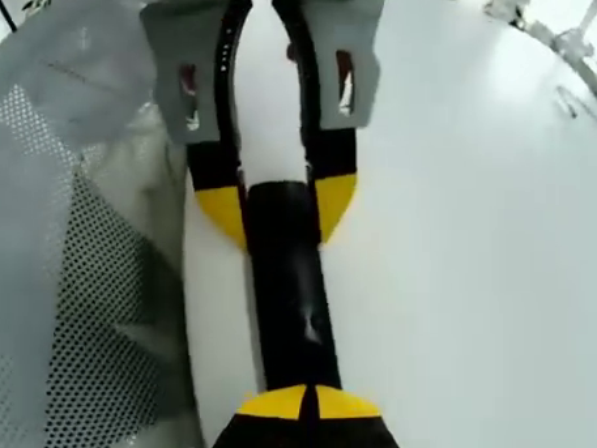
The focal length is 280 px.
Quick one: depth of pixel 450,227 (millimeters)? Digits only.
181
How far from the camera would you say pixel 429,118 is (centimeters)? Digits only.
23.0
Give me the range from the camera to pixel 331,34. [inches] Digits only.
3.6
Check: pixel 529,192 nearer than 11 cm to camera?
No.
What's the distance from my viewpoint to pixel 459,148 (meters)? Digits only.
0.217
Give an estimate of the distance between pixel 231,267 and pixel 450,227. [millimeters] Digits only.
155
